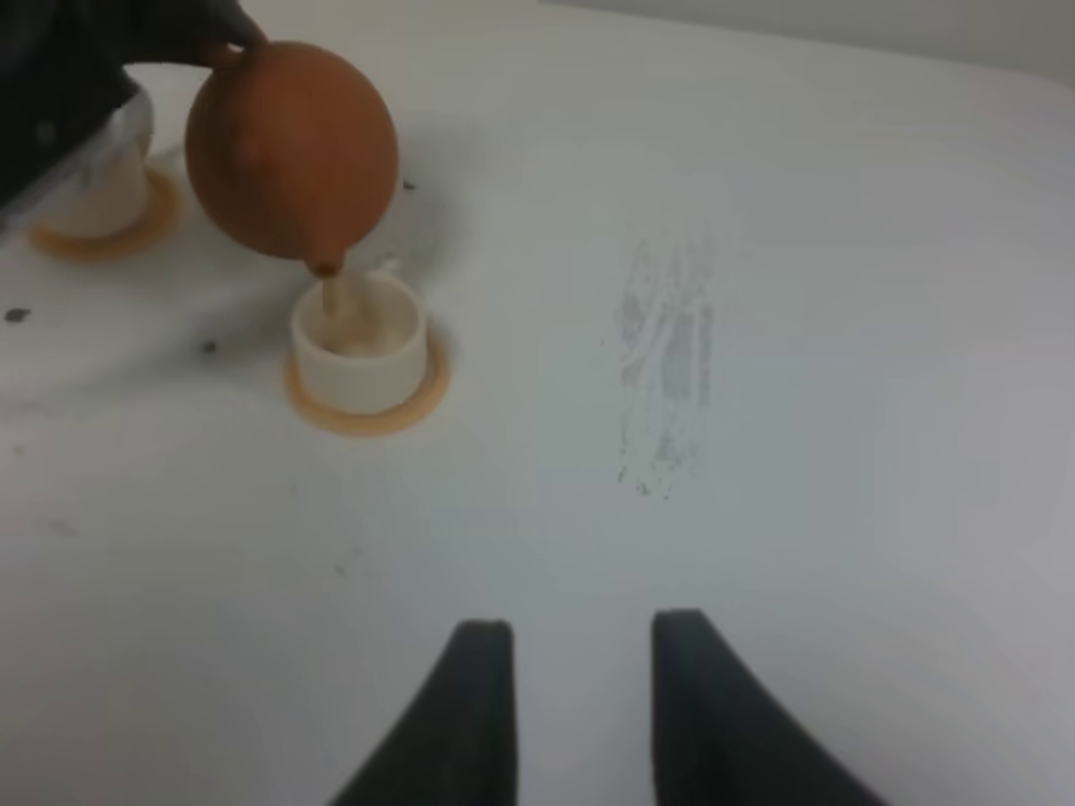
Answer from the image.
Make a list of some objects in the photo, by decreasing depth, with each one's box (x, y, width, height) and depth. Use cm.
round wooden coaster: [29, 170, 152, 94]; 52.7 cm
white cup: [39, 141, 110, 99]; 49.3 cm
round wooden coaster: [284, 332, 166, 105]; 46.4 cm
white cup: [291, 272, 137, 143]; 43.4 cm

